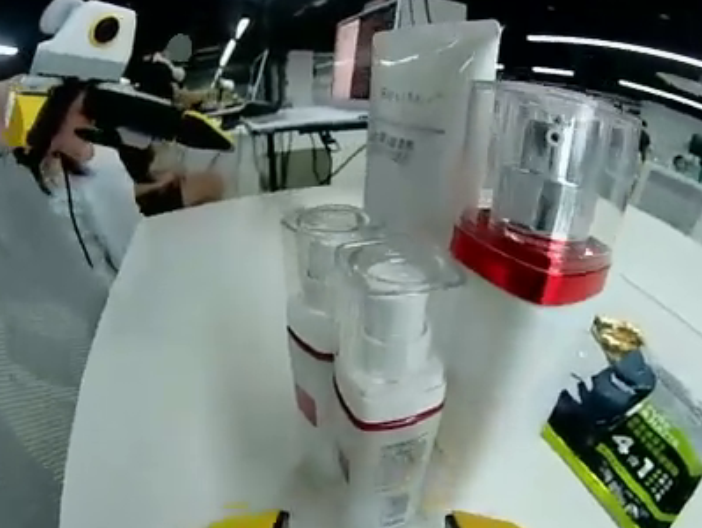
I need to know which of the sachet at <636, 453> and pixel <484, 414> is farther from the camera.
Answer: The sachet at <636, 453>.
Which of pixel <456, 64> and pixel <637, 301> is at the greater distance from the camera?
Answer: Pixel <637, 301>.
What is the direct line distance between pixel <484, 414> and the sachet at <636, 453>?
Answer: 15.8 centimeters.
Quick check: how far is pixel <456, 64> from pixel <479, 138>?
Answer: 2.9 centimeters.
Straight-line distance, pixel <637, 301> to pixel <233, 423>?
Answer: 42.0 centimeters.
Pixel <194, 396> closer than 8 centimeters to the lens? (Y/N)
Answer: N.
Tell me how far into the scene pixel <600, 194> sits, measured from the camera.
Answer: 7.4 centimeters.
